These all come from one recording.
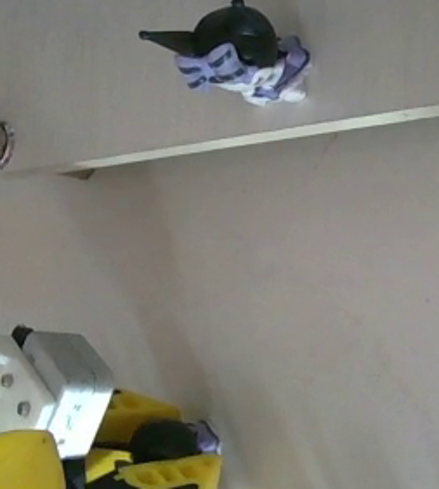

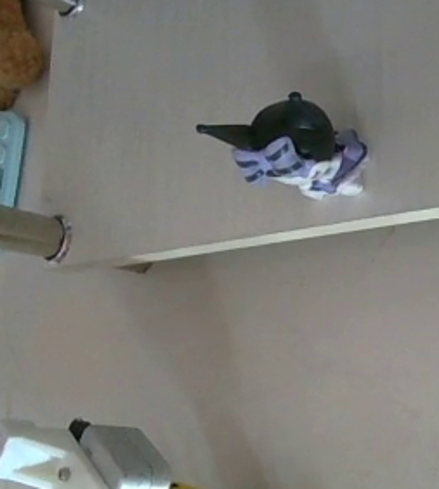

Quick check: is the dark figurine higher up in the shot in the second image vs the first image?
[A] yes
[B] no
[B]
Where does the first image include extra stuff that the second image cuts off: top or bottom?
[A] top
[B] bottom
[B]
